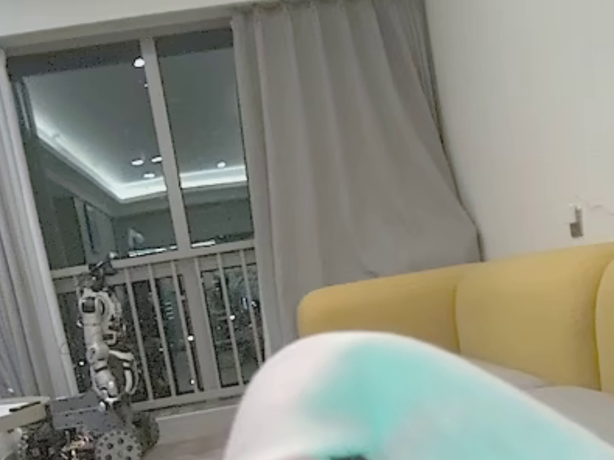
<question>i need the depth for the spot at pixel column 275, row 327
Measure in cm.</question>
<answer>Depth: 380.8 cm.</answer>
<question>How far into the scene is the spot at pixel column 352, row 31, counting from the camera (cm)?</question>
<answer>About 400.6 cm.</answer>
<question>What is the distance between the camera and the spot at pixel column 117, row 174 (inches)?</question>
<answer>It's 167.4 in away.</answer>
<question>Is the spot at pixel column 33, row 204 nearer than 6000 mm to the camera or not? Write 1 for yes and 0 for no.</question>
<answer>1</answer>
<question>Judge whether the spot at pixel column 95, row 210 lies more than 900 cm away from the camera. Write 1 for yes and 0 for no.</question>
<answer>0</answer>
